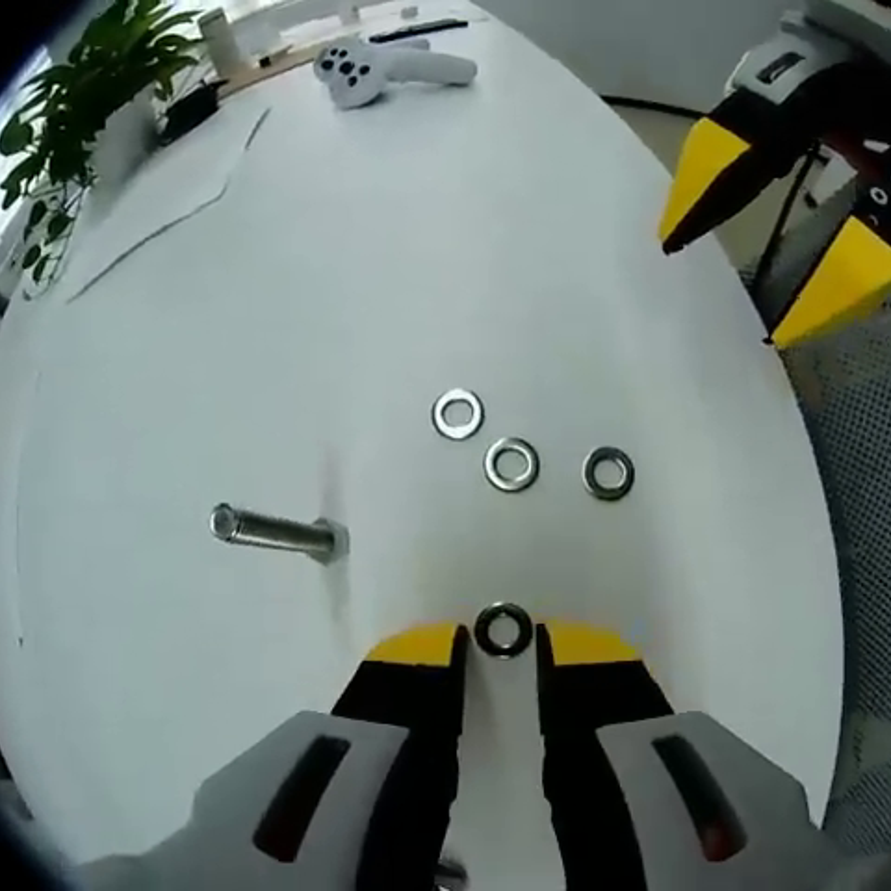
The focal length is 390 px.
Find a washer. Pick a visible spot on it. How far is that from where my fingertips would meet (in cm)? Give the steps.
Where the fingertips would meet: pixel (484, 602), depth ≈ 12.4 cm
Washer: pixel (511, 483), depth ≈ 13.6 cm
Forward = object depth - fingertip depth = 13.6 - 12.4 = 1.2 cm
Right of the fingertips ≈ 0.9 cm
Down from the fingertips ≈ -3.9 cm
Total distance = √(forward² + right² + down²) = √(1.2² + 0.9² + (-3.9)²) = 4.2 cm
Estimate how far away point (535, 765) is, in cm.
10.8
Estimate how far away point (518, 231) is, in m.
0.17
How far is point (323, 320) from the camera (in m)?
0.16
